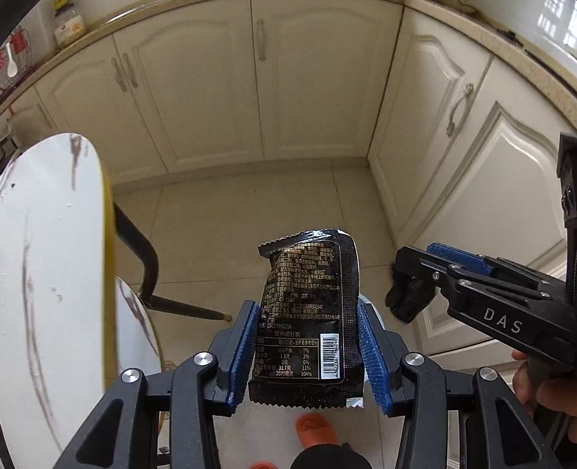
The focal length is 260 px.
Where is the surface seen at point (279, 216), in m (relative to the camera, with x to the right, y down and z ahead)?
(-0.035, -0.067, 1.000)

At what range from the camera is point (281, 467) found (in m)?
0.555

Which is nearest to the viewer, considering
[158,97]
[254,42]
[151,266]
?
[151,266]

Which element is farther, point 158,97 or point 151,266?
point 158,97

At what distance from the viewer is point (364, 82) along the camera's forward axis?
2.418 ft

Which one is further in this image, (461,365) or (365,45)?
(365,45)

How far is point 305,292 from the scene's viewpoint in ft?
0.399

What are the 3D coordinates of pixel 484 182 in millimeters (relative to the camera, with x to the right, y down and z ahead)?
(366, -102, 388)

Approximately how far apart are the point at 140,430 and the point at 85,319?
0.117 metres

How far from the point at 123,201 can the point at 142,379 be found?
128.1 cm

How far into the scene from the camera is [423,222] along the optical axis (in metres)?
0.657

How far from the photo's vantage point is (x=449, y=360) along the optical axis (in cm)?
53.0

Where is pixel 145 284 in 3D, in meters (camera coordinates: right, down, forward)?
(-0.248, 0.084, 0.401)

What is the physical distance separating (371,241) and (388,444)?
0.717 metres

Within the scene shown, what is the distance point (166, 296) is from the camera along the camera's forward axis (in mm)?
850

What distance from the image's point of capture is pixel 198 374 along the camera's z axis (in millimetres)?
70

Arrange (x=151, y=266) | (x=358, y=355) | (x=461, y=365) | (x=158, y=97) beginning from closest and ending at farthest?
1. (x=358, y=355)
2. (x=151, y=266)
3. (x=461, y=365)
4. (x=158, y=97)

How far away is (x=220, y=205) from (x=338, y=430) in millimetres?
917

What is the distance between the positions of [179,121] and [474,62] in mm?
885

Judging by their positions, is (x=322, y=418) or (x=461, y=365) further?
(x=322, y=418)

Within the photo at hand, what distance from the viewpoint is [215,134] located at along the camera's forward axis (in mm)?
893

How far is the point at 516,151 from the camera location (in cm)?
28.7

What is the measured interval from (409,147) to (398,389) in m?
0.763
